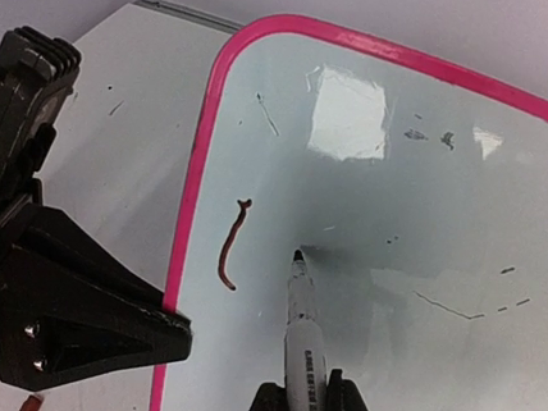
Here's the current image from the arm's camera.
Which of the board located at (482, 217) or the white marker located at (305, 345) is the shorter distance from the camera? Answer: the white marker
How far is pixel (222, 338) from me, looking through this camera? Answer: 17.7 cm
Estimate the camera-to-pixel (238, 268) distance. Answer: 16.4 cm
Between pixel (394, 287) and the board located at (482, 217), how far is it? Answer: 3.8 cm
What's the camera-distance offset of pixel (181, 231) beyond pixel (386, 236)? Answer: 2.4 cm
